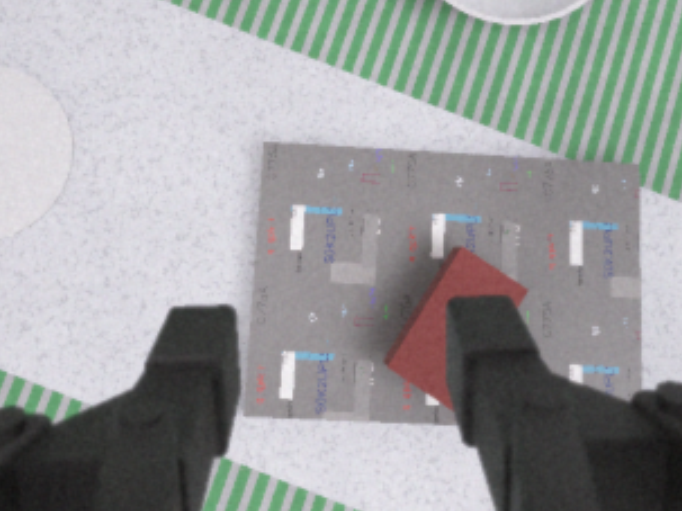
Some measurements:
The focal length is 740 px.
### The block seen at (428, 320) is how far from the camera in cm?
That's 38.3 cm.

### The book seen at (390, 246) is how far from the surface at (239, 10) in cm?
Straight line: 16.1 cm.

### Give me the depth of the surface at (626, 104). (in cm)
Estimated at 42.4 cm.

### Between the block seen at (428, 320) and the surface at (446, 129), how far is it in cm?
~11.1 cm

